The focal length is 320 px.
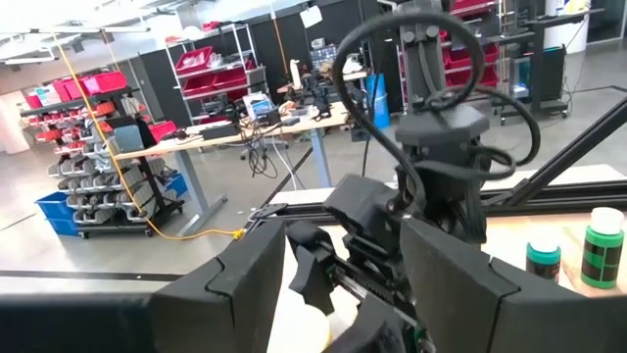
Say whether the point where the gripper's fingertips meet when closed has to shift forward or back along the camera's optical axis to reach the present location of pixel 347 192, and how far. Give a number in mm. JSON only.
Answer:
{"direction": "forward", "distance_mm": 118}

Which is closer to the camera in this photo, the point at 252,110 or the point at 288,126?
the point at 288,126

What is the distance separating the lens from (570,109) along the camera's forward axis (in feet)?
11.071

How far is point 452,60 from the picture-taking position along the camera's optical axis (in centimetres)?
378.3

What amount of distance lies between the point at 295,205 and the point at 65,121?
2.759m

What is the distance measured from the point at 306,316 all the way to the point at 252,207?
273.8cm

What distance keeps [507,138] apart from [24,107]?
4511mm

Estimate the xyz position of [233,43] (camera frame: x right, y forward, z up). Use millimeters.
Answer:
(-1194, 4571, 1963)

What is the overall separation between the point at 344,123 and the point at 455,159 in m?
1.705

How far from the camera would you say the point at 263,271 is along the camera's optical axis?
0.259 ft

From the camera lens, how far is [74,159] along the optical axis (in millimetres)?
2715

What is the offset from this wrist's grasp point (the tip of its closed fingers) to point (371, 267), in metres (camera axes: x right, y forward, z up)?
(0.032, 0.130, -0.047)

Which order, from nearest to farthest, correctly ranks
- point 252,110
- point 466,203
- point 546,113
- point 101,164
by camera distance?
point 466,203 → point 252,110 → point 101,164 → point 546,113

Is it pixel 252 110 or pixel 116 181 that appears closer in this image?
pixel 252 110

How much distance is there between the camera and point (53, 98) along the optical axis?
8.371 feet

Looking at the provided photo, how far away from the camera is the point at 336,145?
12.659ft

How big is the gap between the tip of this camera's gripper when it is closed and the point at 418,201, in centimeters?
14.1

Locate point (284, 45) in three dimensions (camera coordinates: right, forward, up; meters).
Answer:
(-0.445, 4.466, 1.887)

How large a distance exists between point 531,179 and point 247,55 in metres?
4.549

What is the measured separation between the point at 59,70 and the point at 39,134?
2740 mm

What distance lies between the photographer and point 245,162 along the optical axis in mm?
4220

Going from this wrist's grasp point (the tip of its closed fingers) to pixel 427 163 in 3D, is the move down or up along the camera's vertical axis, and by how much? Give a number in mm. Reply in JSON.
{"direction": "up", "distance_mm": 31}

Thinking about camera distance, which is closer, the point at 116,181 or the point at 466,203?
the point at 466,203

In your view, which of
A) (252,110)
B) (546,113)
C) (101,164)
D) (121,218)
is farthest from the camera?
(546,113)

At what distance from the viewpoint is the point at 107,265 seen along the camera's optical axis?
246.3 centimetres

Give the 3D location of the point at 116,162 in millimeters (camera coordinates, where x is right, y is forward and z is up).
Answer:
(-1487, 2340, 127)

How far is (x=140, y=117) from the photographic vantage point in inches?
94.36
